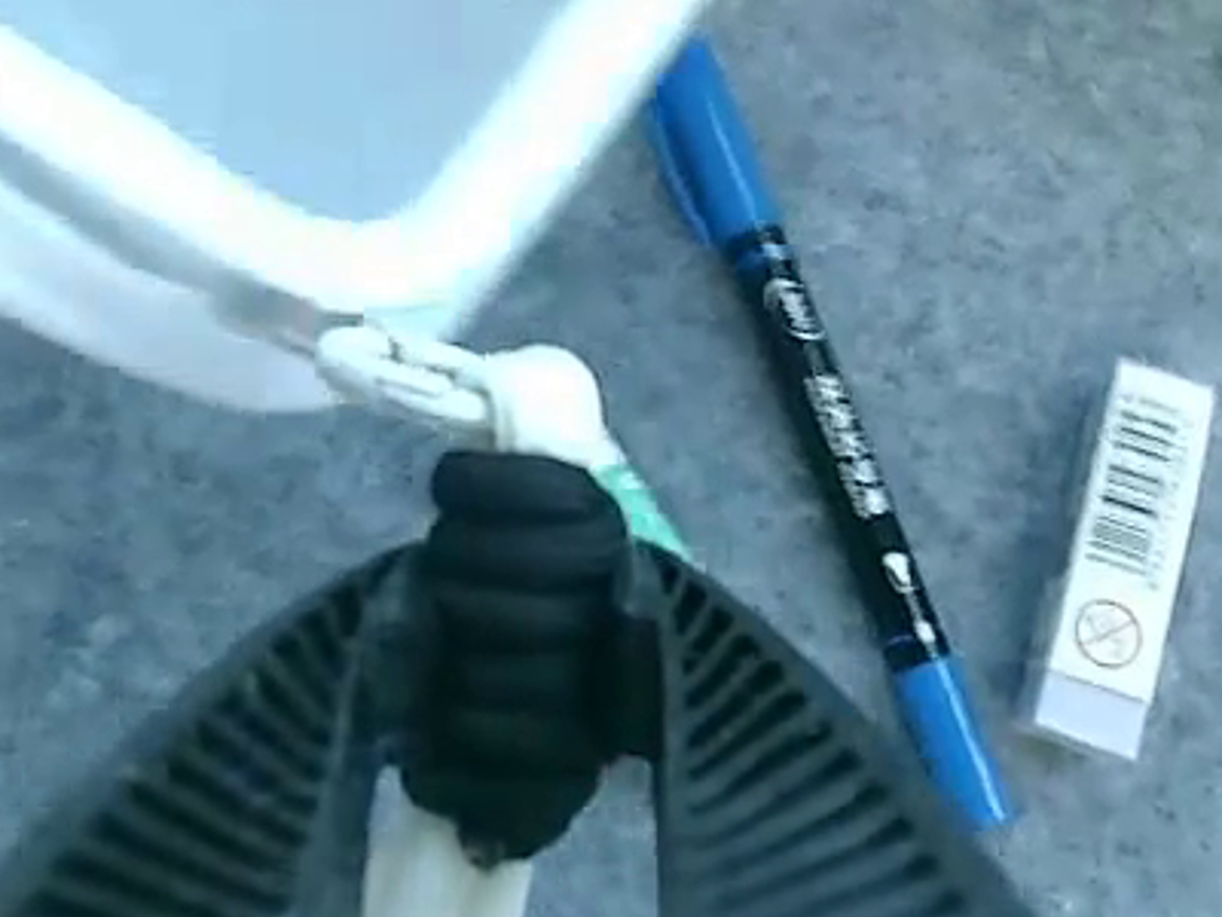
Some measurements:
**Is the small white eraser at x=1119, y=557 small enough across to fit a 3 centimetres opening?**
Yep.

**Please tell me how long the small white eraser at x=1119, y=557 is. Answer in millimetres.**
close to 60 millimetres

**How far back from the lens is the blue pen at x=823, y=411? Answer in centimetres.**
About 22.1 centimetres from the camera.

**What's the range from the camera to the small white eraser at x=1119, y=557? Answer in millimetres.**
The depth is 213 millimetres.

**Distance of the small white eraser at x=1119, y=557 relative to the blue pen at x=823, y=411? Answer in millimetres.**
50 millimetres or so.

